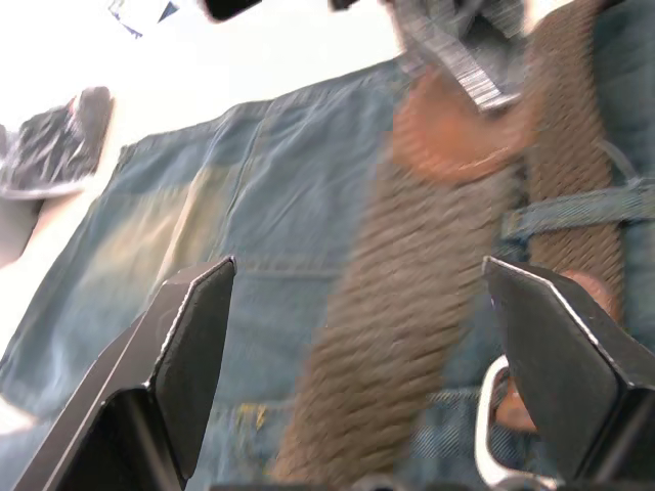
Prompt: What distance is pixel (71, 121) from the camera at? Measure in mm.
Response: The depth is 495 millimeters.

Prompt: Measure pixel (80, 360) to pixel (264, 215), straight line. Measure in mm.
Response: It's about 179 millimeters.

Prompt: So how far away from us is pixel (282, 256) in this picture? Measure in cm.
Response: It's about 25 centimeters away.

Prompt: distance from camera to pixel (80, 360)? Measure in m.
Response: The depth is 0.30 meters.

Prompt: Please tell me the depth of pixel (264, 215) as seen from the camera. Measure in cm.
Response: I'd estimate 28 centimeters.

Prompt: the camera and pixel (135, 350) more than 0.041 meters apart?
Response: yes

